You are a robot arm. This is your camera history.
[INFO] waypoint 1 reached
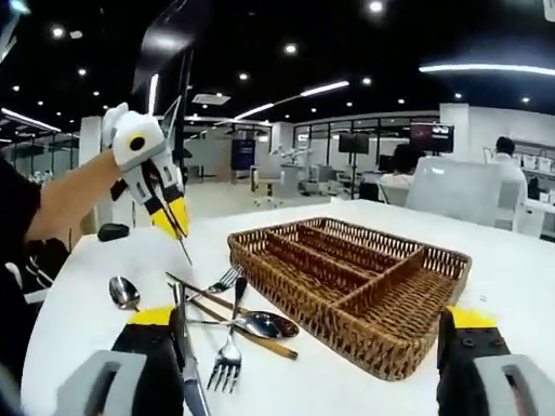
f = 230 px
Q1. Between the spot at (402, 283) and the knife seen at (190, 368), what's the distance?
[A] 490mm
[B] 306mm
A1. B

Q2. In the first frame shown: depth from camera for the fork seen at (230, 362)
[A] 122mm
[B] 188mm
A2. B

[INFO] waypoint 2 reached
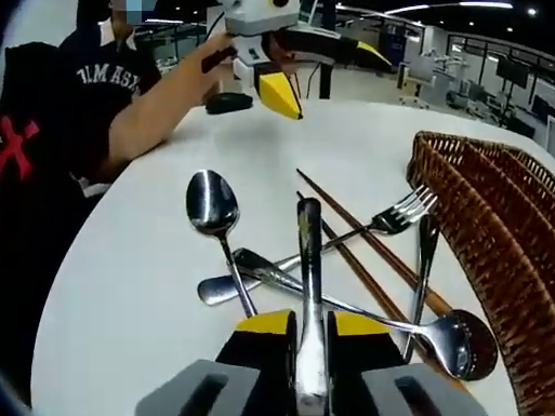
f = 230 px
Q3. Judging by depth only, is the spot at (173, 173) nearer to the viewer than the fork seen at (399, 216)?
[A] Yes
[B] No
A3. B

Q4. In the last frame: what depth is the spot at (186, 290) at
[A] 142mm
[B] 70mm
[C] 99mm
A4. A

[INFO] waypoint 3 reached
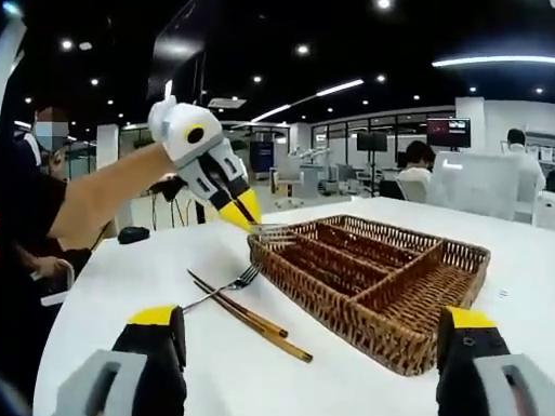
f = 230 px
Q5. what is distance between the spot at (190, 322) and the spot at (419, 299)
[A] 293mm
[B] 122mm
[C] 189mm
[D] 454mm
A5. A

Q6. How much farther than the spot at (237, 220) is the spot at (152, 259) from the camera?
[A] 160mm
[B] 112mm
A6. A

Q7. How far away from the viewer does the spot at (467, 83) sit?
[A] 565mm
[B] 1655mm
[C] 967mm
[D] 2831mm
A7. D

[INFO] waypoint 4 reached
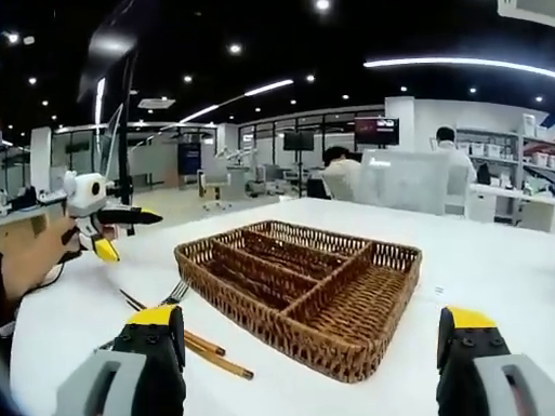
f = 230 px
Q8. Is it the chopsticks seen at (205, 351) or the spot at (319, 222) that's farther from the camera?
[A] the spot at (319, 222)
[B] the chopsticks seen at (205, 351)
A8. A

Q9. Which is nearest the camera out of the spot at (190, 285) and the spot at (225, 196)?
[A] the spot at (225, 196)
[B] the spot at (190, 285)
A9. B

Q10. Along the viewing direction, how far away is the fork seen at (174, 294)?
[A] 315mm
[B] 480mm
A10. A

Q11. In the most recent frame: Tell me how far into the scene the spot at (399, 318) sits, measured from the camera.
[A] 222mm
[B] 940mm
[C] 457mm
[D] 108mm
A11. A

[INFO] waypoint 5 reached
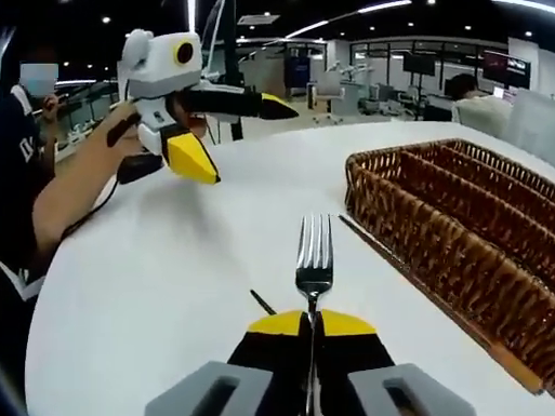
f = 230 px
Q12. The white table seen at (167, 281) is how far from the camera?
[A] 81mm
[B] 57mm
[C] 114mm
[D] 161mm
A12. D

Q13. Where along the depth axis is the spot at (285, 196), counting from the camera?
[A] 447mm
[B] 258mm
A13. B

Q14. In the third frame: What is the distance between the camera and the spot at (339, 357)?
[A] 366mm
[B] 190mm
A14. B

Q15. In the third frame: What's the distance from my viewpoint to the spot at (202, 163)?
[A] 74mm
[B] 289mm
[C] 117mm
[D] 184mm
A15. B

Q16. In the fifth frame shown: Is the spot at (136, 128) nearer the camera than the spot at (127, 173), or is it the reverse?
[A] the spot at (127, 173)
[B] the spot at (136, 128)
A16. B

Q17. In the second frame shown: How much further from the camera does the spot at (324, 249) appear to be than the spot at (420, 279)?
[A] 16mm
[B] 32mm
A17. B

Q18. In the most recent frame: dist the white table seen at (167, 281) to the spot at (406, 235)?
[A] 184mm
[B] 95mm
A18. A

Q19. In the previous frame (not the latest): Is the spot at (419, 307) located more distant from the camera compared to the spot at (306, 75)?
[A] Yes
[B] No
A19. B

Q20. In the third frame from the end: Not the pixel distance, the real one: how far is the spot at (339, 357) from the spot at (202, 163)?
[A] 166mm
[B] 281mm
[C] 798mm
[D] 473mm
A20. B

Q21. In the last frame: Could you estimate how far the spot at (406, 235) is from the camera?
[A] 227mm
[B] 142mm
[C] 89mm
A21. B

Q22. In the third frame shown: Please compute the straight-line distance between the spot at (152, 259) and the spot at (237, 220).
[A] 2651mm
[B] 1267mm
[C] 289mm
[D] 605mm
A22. C

